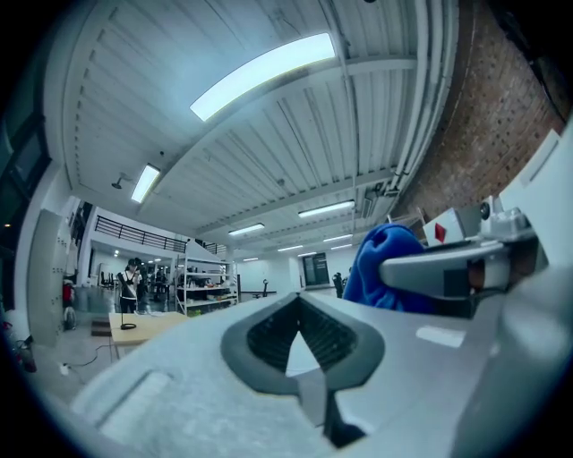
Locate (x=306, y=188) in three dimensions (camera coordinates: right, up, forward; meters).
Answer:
(0.299, 0.735, 2.509)

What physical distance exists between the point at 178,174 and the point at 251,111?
5.213ft

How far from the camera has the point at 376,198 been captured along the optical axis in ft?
8.290

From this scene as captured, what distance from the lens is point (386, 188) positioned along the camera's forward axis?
2.197m

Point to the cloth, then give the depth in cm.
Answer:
[366, 272], 12.0 cm

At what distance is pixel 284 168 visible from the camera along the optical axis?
1.963 meters

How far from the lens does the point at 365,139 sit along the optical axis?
1.489 metres

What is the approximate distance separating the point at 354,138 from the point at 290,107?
91.7 centimetres

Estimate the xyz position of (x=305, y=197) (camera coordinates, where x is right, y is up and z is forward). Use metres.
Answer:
(0.285, 0.570, 2.560)

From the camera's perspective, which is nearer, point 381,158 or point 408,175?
point 408,175

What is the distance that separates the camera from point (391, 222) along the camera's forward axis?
6.054ft

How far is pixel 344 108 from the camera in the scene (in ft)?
3.654

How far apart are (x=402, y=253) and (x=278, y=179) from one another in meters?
2.262

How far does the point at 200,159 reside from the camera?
1.527 meters

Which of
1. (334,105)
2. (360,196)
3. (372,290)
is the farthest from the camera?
(360,196)

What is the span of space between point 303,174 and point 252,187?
0.941 m

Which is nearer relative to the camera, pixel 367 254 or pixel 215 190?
pixel 367 254

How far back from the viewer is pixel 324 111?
1153mm
